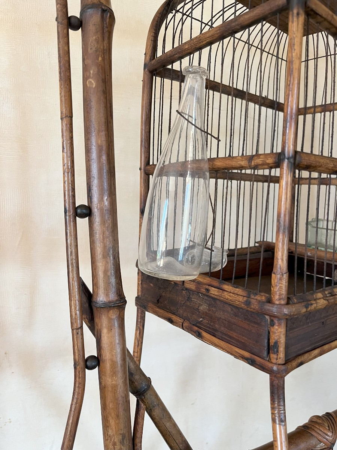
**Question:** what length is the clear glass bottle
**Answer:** My estimate is 19.5 centimeters.

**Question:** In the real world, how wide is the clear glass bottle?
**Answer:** Roughly 5.3 centimeters.

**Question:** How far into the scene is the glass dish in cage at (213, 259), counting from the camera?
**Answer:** It's about 53.0 centimeters away.

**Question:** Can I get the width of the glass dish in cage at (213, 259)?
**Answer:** 3.5 centimeters wide.

